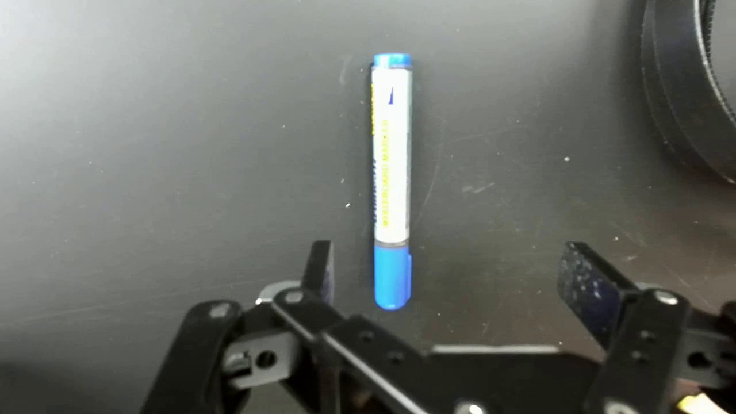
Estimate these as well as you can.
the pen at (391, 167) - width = 1.9cm
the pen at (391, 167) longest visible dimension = 13.0cm
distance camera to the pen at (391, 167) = 20.3cm
